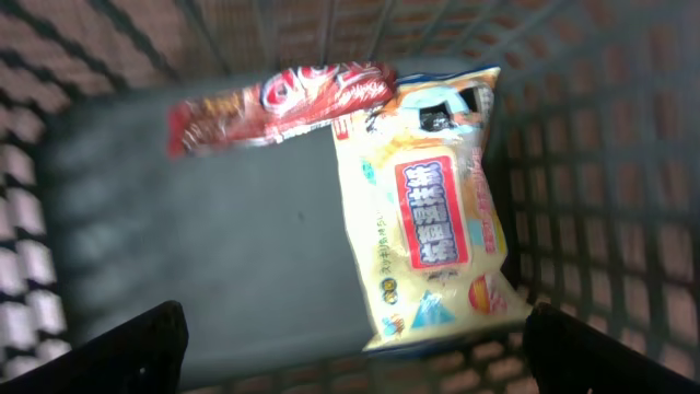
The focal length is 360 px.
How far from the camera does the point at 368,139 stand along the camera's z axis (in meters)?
0.278

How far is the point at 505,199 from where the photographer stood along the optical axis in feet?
0.980

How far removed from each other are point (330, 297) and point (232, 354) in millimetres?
88

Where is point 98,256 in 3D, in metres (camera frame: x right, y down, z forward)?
(-0.190, 0.044, 0.264)

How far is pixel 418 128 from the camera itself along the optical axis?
27.0 centimetres

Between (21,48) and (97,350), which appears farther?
(21,48)

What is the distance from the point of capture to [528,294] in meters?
0.280

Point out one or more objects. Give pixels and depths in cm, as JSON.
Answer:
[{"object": "red packet", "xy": [278, 99], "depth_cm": 27.2}, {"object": "yellow snack packet", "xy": [439, 219], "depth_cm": 26.2}]

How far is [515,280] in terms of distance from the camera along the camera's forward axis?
29.6cm

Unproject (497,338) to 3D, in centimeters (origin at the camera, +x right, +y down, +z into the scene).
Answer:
(10.9, 10.7, 26.7)

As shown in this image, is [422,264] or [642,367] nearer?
[642,367]

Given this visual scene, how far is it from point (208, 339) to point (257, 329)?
38 millimetres

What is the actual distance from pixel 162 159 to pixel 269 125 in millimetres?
86

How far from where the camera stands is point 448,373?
0.248 metres

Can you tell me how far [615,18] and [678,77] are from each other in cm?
4.6

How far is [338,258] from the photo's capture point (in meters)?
0.288

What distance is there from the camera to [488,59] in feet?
0.913

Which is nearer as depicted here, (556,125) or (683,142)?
(683,142)
